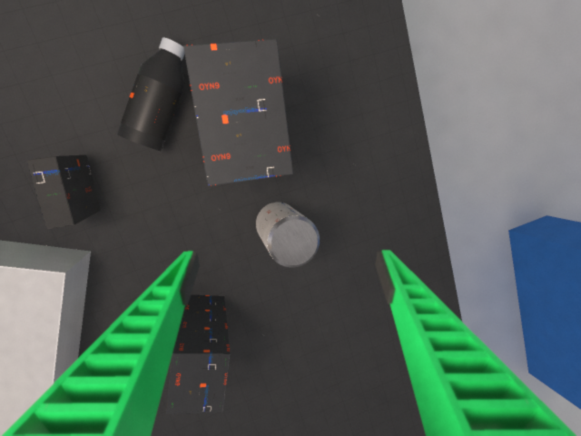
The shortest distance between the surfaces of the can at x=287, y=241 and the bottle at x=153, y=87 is 16.1 cm.
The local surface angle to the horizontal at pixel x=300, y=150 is 0°.
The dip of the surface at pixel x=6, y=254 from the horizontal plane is 90°.
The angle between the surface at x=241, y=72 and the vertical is 90°.
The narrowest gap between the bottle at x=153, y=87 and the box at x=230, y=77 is 1.0 cm.
